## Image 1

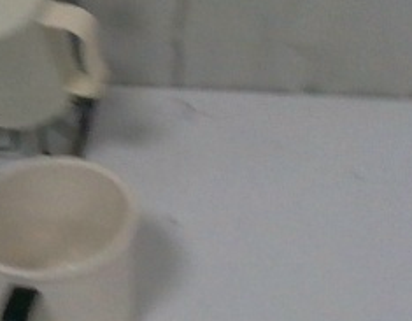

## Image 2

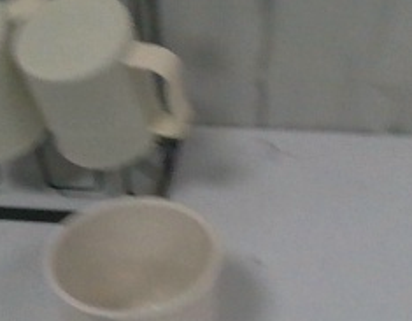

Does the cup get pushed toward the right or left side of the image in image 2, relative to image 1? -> right
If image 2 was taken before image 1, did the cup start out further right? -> yes
